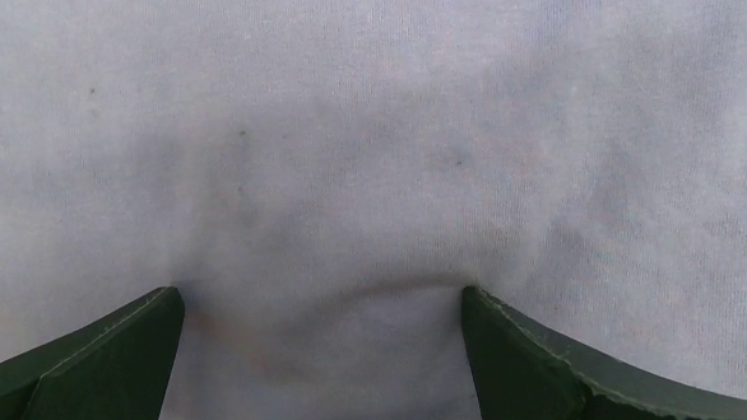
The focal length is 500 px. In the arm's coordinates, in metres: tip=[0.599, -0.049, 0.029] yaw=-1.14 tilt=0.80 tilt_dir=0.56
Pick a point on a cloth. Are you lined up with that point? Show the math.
Cloth: at (339, 97)
Where the gripper would land if lowered straight down: (319, 297)
Error right in the picture ≈ 0.006 m
Error up in the picture ≈ 0.059 m
Picture right, in the arm's axes = (cos(yaw), sin(yaw)) = (cos(-1.14), sin(-1.14)) = (0.418, -0.909)
Picture up, in the arm's axes = (-sin(yaw), cos(yaw)) = (0.909, 0.418)
Move = error right · picture right + error up · picture up = 0.006 · (0.418, -0.909) + 0.059 · (0.909, 0.418) = (0.056, 0.019) m
Target = tip + move = (0.599, -0.049) + (0.056, 0.019) = (0.655, -0.030) m
Length of the move = √(0.056² + 0.019²) = 0.059 m
Lined up (within 0.02 m)? 0.059 ≥ 0.02, so no
